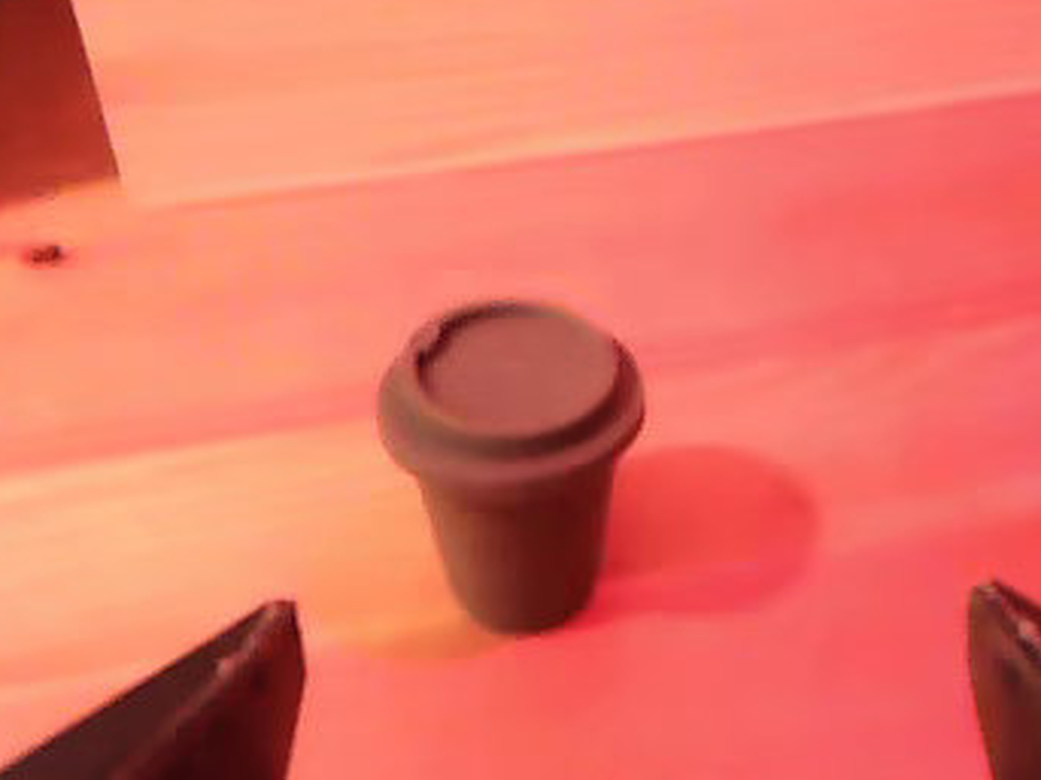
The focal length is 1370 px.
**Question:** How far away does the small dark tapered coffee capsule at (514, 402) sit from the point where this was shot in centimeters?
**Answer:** 17.1 centimeters

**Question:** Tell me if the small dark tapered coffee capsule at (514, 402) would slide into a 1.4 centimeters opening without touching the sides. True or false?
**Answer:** false

